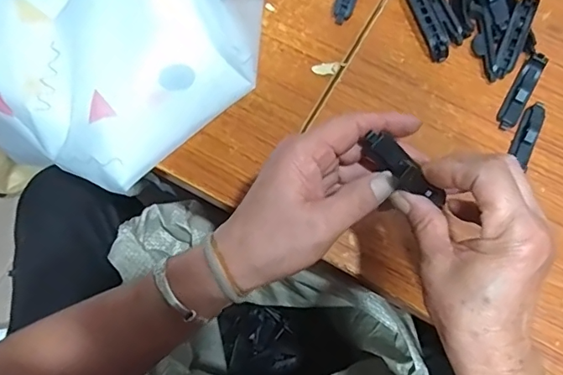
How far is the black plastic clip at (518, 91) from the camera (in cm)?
43.4
